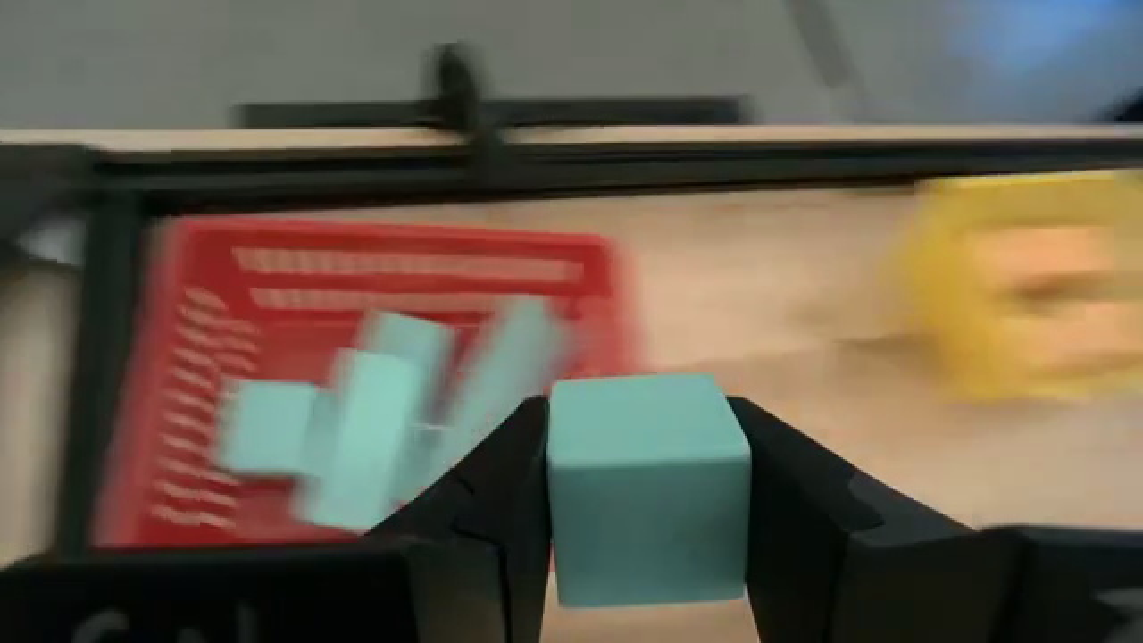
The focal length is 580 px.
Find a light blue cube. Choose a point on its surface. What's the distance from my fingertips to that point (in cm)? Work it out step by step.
Where the fingertips would meet: pixel (630, 428), depth ~ 11.0 cm
Light blue cube: pixel (649, 449), depth ~ 8.3 cm
Forward = object depth - fingertip depth = 8.3 - 11.0 = -2.7 cm
Right of the fingertips ~ 0.0 cm
Down from the fingertips ~ -0.2 cm
Distance = sqrt(forward**2 + right**2 + down**2) = sqrt((-2.7)**2 + 0.0**2 + (-0.2)**2) = 2.7 cm
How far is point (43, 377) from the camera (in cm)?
21.1
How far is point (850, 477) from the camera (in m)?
0.073
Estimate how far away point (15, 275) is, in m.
0.221
